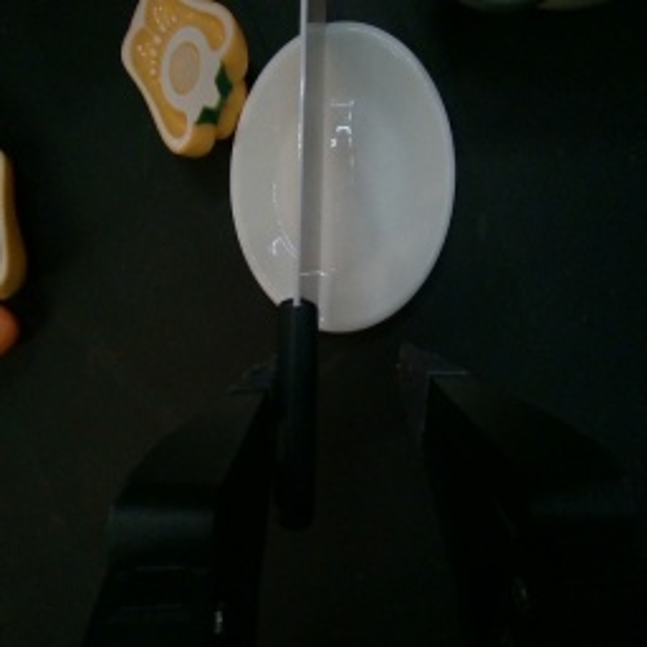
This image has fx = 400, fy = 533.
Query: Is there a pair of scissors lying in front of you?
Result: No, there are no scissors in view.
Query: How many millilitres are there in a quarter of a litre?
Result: 250 millilitres
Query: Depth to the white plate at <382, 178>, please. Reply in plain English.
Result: About 17.8 cm.
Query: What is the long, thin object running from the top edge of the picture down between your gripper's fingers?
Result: A knife
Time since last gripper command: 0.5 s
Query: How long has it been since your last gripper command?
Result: It has been 0.5 seconds since my last gripper command.
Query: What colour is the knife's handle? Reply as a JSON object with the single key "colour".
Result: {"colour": "black"}
